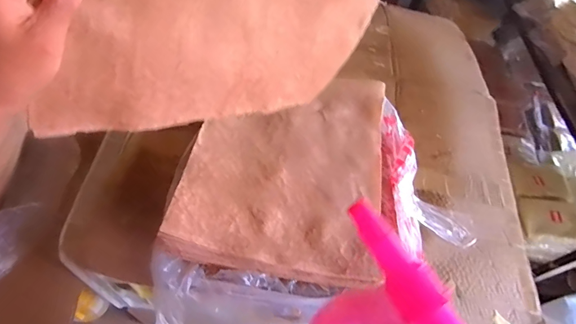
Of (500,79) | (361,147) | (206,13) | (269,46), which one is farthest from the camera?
(500,79)

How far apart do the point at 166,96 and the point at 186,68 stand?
4.0 cm

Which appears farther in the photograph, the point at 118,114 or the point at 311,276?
the point at 311,276

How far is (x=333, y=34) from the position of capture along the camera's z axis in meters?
0.47

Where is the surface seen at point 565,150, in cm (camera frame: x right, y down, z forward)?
(124.4, -5.1, 168.0)

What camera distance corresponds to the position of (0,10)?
20.4cm

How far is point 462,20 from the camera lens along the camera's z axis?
217.0 cm

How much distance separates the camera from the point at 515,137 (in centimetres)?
173.6

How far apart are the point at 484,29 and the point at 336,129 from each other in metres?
1.99

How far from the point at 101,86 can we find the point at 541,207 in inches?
60.05

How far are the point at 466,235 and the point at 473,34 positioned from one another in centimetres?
199.0

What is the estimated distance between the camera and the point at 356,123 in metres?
0.65

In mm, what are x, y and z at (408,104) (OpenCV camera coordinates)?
(258, -124, 783)

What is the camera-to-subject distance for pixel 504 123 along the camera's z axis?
172.7cm

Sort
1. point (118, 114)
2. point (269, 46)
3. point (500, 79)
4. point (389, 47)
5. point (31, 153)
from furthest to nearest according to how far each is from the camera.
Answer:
1. point (500, 79)
2. point (389, 47)
3. point (31, 153)
4. point (269, 46)
5. point (118, 114)

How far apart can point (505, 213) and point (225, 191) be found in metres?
0.49

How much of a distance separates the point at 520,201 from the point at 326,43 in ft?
4.13

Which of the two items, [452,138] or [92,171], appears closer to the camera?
[92,171]

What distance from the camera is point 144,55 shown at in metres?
0.32

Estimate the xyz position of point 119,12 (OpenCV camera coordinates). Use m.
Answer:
(-0.136, -0.121, 0.278)

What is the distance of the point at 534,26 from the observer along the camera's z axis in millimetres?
1409

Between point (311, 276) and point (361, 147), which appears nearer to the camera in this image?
point (311, 276)

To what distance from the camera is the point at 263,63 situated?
0.43m
